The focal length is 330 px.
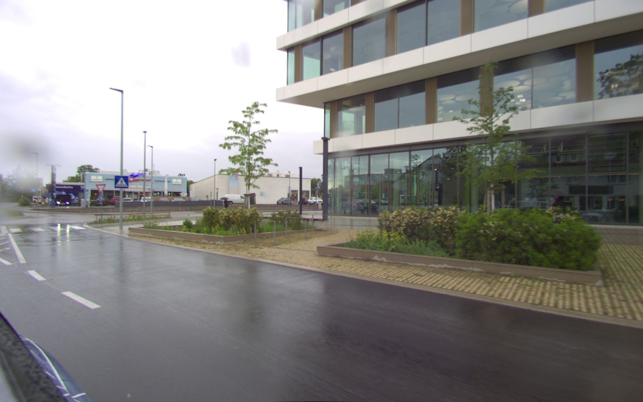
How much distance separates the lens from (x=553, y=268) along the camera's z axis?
6143 millimetres

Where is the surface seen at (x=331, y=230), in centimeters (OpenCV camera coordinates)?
(69, 139, 1545)

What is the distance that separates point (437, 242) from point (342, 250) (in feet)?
10.5

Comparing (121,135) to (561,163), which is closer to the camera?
(561,163)

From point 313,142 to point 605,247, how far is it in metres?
23.3

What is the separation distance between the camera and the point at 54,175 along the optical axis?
50159 mm

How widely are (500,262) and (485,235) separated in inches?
24.1

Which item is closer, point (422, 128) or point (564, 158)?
point (564, 158)

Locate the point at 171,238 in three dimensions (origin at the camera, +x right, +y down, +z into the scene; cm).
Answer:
(-592, 153, 1365)

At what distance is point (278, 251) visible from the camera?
10.0 metres

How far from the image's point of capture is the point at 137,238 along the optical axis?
49.1 feet

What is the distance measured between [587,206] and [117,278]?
26.4 m

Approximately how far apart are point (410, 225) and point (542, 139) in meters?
13.0

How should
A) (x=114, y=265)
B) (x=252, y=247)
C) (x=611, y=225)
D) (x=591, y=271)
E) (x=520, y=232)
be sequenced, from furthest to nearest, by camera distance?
1. (x=114, y=265)
2. (x=611, y=225)
3. (x=252, y=247)
4. (x=520, y=232)
5. (x=591, y=271)

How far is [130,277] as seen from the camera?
20004 mm

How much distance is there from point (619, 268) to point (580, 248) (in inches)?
57.1

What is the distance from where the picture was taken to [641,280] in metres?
5.76

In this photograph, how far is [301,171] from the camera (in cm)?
3215

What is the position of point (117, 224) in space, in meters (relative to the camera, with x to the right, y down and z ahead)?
(-14.69, 1.75, 24.69)

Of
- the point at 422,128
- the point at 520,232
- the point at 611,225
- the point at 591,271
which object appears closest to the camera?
the point at 591,271

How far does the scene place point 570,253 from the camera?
6.25 metres

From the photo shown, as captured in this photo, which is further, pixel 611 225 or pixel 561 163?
pixel 561 163

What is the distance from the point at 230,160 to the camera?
16627 mm
